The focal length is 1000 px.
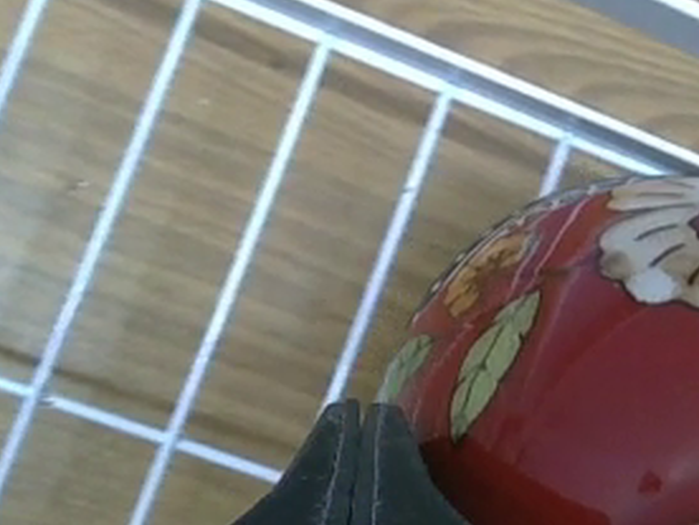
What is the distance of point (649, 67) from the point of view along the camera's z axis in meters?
0.257

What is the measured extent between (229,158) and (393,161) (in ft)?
0.131

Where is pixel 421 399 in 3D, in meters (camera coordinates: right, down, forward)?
(0.010, 0.018, 0.133)

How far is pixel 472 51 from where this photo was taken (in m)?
0.251

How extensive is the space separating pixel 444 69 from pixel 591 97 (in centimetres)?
7.3

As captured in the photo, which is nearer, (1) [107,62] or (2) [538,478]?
(2) [538,478]

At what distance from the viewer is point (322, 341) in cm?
24.1

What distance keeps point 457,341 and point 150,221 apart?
0.123m

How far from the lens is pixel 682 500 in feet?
0.335

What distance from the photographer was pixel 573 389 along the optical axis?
0.112 m

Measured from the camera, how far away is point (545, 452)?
0.361 ft

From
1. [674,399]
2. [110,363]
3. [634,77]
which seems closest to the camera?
[674,399]

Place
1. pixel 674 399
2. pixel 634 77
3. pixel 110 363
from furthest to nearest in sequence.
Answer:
pixel 634 77 > pixel 110 363 > pixel 674 399

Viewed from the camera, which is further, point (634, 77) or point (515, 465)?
point (634, 77)

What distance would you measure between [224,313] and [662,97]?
0.418 ft

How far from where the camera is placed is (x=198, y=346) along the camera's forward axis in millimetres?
237

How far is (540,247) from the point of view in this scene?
134 millimetres

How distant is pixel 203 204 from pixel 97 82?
1.48 inches

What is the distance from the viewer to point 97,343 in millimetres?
234

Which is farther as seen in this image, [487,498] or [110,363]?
[110,363]

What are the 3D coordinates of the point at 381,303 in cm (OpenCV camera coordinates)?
(0.8, 1.0, 24.3)

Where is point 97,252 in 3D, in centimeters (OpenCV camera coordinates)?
(-5.8, -0.2, 23.4)

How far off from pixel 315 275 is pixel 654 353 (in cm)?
13.9
